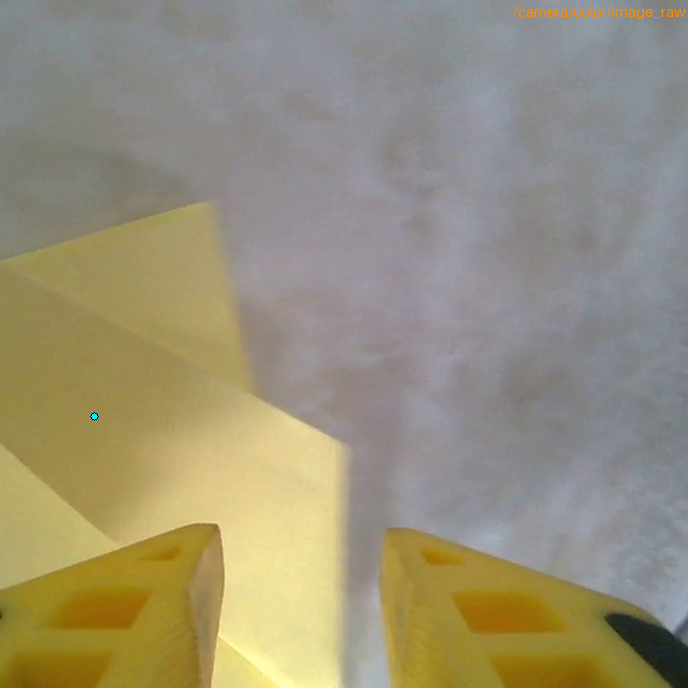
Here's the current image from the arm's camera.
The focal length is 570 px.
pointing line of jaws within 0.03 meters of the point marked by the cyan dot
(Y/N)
N.
